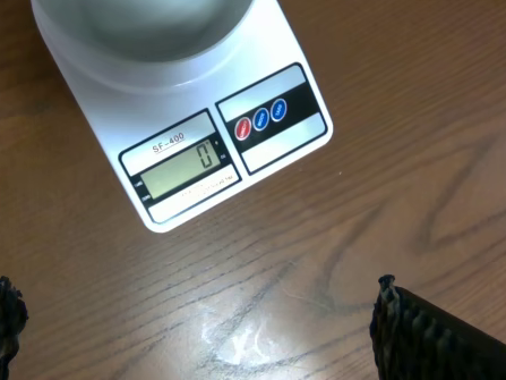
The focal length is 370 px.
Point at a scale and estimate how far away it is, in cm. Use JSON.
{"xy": [277, 62], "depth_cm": 25.3}
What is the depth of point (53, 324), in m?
0.253
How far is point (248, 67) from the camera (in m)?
0.250
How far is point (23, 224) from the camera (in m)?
0.250
